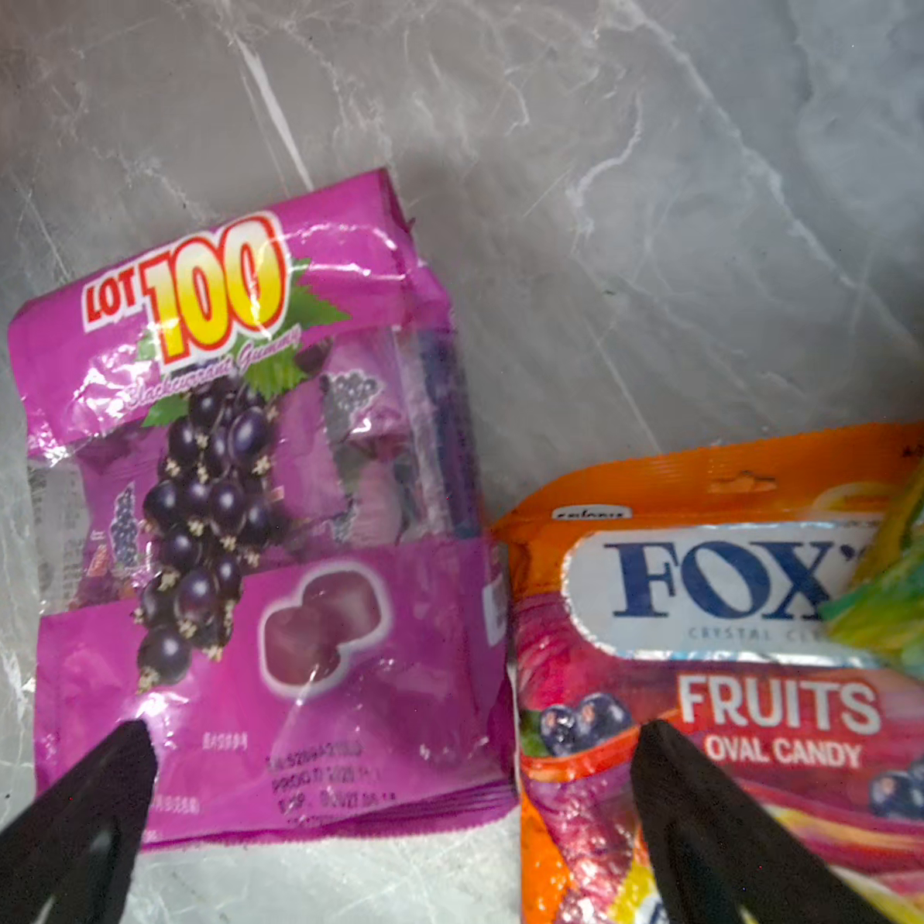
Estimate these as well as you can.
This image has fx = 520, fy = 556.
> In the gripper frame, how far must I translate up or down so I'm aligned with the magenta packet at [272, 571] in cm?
0.2 cm up
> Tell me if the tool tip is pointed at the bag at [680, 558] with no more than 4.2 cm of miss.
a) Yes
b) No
b
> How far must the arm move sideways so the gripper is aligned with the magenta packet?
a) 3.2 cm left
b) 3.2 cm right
a
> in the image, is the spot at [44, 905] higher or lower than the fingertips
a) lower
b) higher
a
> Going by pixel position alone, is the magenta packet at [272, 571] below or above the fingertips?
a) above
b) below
a
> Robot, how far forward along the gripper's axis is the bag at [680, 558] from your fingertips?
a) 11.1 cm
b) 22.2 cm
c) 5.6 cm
c
